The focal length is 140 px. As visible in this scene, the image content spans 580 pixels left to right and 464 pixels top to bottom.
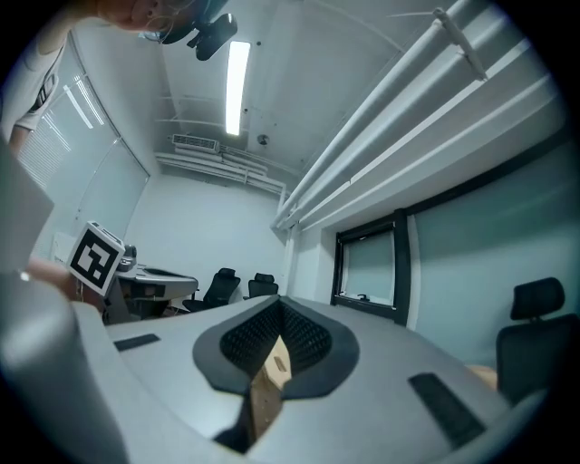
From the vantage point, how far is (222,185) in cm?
273.3

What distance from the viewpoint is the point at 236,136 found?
7.313ft

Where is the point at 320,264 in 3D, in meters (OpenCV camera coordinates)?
(0.456, 0.430, 1.718)

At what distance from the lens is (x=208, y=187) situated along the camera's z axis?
2.627 metres

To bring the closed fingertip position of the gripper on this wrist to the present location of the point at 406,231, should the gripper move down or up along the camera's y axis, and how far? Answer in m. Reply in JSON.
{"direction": "up", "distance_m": 0.049}

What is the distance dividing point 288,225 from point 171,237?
2245 millimetres

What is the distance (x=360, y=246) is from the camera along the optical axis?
5.087ft

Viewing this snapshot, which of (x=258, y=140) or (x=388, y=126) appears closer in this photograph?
(x=388, y=126)

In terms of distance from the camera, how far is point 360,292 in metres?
1.363

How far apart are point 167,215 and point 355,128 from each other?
10.472 ft

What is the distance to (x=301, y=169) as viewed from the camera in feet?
9.096

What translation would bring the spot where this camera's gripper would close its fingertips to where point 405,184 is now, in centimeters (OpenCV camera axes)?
(89.6, -39.9, 68.3)

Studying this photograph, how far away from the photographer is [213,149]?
6.746ft

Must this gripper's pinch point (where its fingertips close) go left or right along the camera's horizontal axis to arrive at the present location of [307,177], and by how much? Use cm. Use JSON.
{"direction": "right", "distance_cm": 22.2}

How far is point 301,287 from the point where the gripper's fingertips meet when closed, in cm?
203.8

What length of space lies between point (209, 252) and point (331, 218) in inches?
84.85

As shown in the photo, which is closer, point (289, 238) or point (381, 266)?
point (381, 266)

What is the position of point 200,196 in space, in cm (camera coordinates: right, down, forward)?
(-174.5, -72.4, 252.5)

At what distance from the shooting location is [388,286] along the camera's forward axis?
1.061 meters

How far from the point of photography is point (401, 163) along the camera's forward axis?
81.4 centimetres

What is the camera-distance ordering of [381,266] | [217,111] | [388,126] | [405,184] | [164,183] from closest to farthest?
[388,126] → [405,184] → [381,266] → [217,111] → [164,183]

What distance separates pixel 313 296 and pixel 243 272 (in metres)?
1.395

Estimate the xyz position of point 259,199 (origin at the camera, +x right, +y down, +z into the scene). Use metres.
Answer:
(-0.558, -0.684, 2.912)

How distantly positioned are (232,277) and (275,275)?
813 millimetres

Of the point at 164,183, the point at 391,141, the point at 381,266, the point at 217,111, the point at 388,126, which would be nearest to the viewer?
the point at 388,126

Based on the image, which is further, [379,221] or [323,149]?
[323,149]

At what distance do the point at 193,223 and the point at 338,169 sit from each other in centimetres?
260.0
